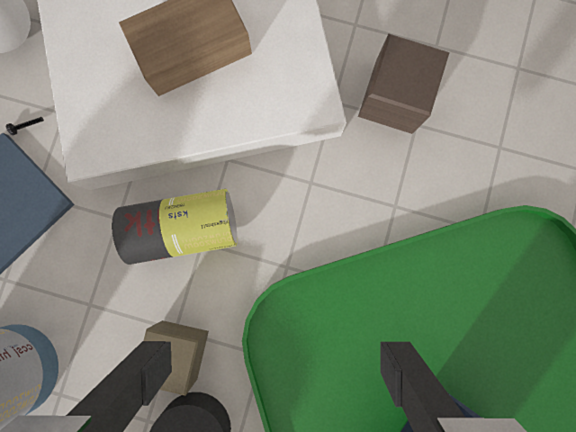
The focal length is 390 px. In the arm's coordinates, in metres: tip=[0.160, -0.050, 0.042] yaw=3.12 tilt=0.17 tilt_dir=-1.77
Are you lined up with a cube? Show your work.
Cube: pixel (182, 353)
Where the gripper would land: (279, 324)
Offset right in the image ≈ -0.050 m
Offset up in the image ≈ -0.010 m
Image right, in the arm's axes = (cos(yaw), sin(yaw)) = (cos(3.12), sin(3.12)) = (-1.000, 0.022)
Image up, in the arm's axes = (-sin(yaw), cos(yaw)) = (-0.022, -1.000)
Move = offset right * image right + offset up * image up = -0.050 * (-1.000, 0.022) + (-0.010) * (-0.022, -1.000) = (0.050, 0.009) m
Goal = tip + move = (0.160, -0.050) + (0.050, 0.009) = (0.210, -0.041) m
Distance to move = sqrt(0.050^2 + 0.009^2) = 0.051 m
Lined up (within 0.02 m)? 0.051 >= 0.02, so no
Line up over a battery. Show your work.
Battery: pixel (175, 227)
Where the gripper would land: (279, 324)
Offset right in the image ≈ -0.053 m
Offset up in the image ≈ 0.055 m
Image right, in the arm's axes = (cos(yaw), sin(yaw)) = (cos(3.12), sin(3.12)) = (-1.000, 0.022)
Image up, in the arm's axes = (-sin(yaw), cos(yaw)) = (-0.022, -1.000)
Move = offset right * image right + offset up * image up = -0.053 * (-1.000, 0.022) + 0.055 * (-0.022, -1.000) = (0.052, -0.056) m
Goal = tip + move = (0.160, -0.050) + (0.052, -0.056) = (0.212, -0.106) m
Distance to move = sqrt(0.052^2 + (-0.056)^2) = 0.076 m
Lined up before the move (within 0.02 m)? 0.076 >= 0.02, so no
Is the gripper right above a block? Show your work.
Block: pixel (403, 84)
Where the gripper would land: (279, 324)
Offset right in the image ≈ 0.068 m
Offset up in the image ≈ 0.132 m
Image right, in the arm's axes = (cos(yaw), sin(yaw)) = (cos(3.12), sin(3.12)) = (-1.000, 0.022)
Image up, in the arm's axes = (-sin(yaw), cos(yaw)) = (-0.022, -1.000)
Move = offset right * image right + offset up * image up = 0.068 * (-1.000, 0.022) + 0.132 * (-0.022, -1.000) = (-0.071, -0.131) m
Goal = tip + move = (0.160, -0.050) + (-0.071, -0.131) = (0.089, -0.181) m
Distance to move = sqrt((-0.071)^2 + (-0.131)^2) = 0.149 m
Lined up (within 0.02 m)? 0.149 >= 0.02, so no
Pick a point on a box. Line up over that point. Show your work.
Box: pixel (194, 113)
Where the gripper would land: (279, 324)
Offset right in the image ≈ -0.046 m
Offset up in the image ≈ 0.119 m
Image right, in the arm's axes = (cos(yaw), sin(yaw)) = (cos(3.12), sin(3.12)) = (-1.000, 0.022)
Image up, in the arm's axes = (-sin(yaw), cos(yaw)) = (-0.022, -1.000)
Move = offset right * image right + offset up * image up = -0.046 * (-1.000, 0.022) + 0.119 * (-0.022, -1.000) = (0.043, -0.120) m
Goal = tip + move = (0.160, -0.050) + (0.043, -0.120) = (0.203, -0.170) m
Distance to move = sqrt(0.043^2 + (-0.120)^2) = 0.127 m
Lined up before the move (within 0.02 m)? 0.127 >= 0.02, so no
